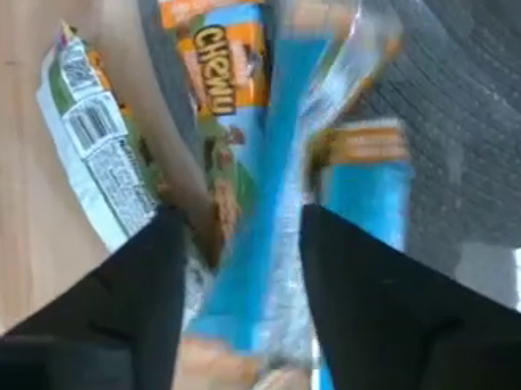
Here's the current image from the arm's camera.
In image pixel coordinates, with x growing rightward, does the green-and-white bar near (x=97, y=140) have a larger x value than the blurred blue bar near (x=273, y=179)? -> No
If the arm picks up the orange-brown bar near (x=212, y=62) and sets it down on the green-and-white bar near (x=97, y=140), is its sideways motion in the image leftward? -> Yes
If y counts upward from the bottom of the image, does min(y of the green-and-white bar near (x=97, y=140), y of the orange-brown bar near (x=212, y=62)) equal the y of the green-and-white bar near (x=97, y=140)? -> Yes
